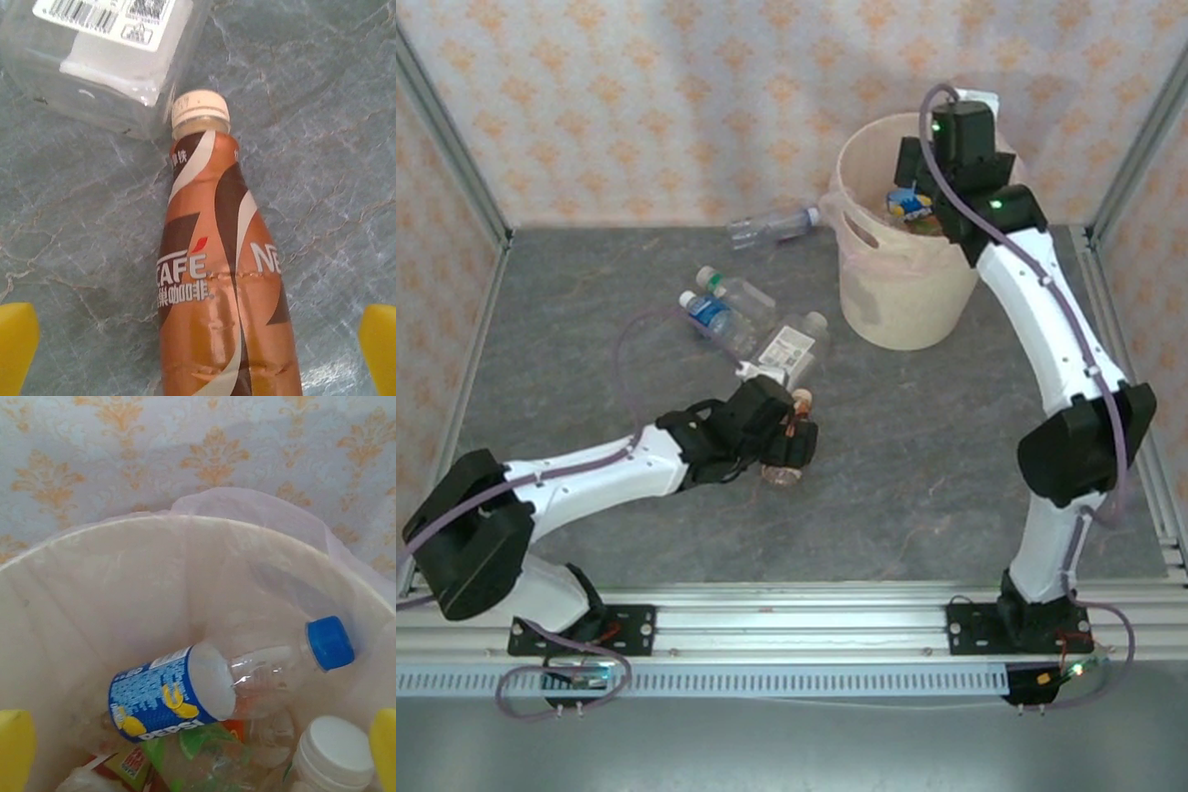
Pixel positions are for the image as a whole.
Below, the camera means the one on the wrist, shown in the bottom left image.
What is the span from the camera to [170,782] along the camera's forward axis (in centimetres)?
26.6

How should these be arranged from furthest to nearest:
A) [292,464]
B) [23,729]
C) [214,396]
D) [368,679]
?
1. [292,464]
2. [214,396]
3. [368,679]
4. [23,729]

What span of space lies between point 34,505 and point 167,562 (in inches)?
5.76

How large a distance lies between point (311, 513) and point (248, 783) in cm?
26.5

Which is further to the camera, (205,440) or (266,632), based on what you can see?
(205,440)

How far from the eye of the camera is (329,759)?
194mm

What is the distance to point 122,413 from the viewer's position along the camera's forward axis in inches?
10.53

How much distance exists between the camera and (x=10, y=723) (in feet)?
0.272

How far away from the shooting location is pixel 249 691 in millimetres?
235

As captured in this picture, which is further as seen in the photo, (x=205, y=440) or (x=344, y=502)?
(x=344, y=502)

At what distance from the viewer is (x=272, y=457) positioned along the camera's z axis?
31.7cm

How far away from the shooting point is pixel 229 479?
12.87 inches

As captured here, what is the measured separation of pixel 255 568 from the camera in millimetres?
244

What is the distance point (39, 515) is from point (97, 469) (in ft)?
0.233

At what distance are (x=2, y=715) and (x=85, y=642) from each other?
198mm

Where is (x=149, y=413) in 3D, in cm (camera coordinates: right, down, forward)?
(-3.7, -13.8, 27.1)

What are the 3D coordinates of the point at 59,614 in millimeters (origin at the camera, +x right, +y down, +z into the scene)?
(-97, 14, 252)
